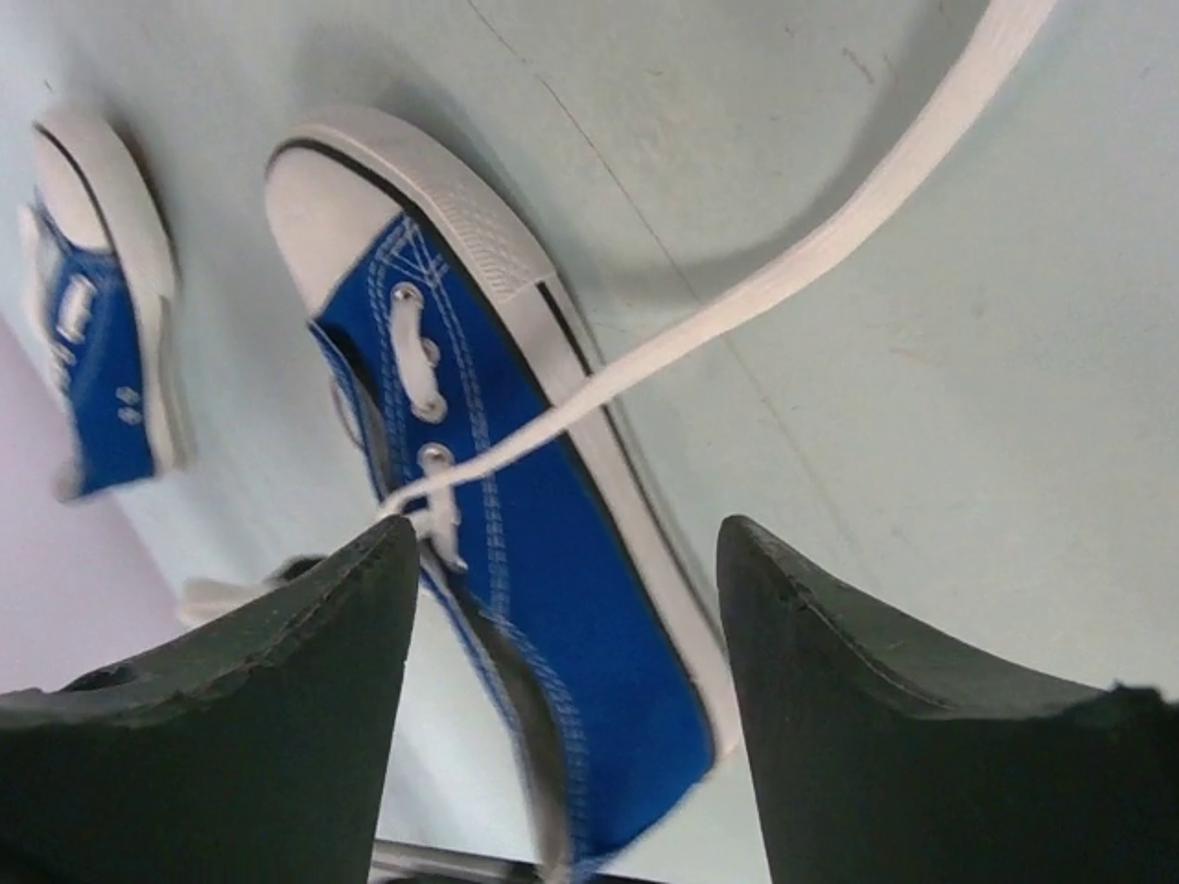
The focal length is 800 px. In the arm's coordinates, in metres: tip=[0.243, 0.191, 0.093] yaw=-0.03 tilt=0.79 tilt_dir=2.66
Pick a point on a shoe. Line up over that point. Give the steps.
Shoe: at (93, 234)
Spot straight below the gripper: (796, 373)
Gap right in the picture: about -0.349 m
Gap up in the picture: about -0.024 m (measured parallel to the ground, though from here the point appears above the landing spot)
Picture right, in the arm's axes = (cos(yaw), sin(yaw)) = (cos(-0.03), sin(-0.03)) = (1.000, -0.030)
Picture up, in the arm's axes = (-sin(yaw), cos(yaw)) = (0.030, 1.000)
Move = gap right * picture right + gap up * picture up = -0.349 * (1.000, -0.030) + (-0.024) * (0.030, 1.000) = (-0.350, -0.014) m
Goal = tip + move = (0.243, 0.191) + (-0.350, -0.014) = (-0.107, 0.177) m
Distance to move = sqrt((-0.350)^2 + (-0.014)^2) = 0.350 m
Already lined up (within 0.02 m)? 0.350 >= 0.02, so no
